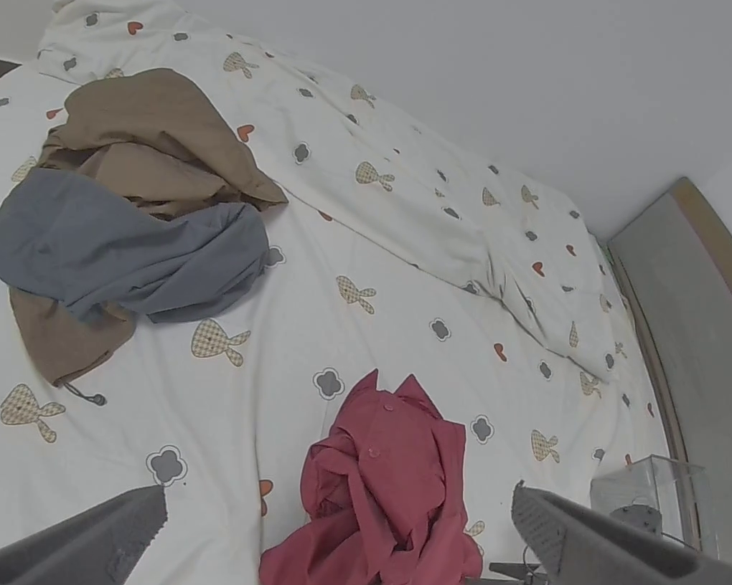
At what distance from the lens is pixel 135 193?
38.0 cm

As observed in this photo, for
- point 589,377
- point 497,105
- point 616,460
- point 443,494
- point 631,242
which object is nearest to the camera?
point 443,494

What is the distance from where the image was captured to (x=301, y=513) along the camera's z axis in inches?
15.89

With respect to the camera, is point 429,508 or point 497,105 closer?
point 429,508

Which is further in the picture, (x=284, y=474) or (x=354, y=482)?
(x=284, y=474)

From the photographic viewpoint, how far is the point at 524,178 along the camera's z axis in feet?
3.797

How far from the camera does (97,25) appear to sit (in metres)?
0.643

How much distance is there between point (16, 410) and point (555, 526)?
50.8 centimetres

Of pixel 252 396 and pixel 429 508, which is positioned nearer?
pixel 429 508

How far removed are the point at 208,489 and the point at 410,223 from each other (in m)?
0.596

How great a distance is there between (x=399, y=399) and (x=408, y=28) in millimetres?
937

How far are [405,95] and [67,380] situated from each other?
3.485ft

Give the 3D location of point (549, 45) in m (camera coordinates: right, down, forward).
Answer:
(0.519, -0.687, 0.878)

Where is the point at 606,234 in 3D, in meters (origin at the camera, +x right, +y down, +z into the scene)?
(0.989, -0.244, 1.386)

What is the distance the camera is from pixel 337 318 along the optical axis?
0.593 metres

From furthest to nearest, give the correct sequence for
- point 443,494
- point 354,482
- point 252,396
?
point 252,396, point 443,494, point 354,482

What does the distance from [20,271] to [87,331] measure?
0.413ft

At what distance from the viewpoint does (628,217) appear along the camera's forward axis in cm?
131.4

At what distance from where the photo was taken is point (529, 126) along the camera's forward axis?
106.4 centimetres

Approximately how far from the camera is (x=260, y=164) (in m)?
0.733

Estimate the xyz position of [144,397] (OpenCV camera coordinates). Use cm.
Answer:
(-26.8, 12.7, 39.5)

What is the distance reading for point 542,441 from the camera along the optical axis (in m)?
0.646

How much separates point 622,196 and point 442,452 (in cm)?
130.6
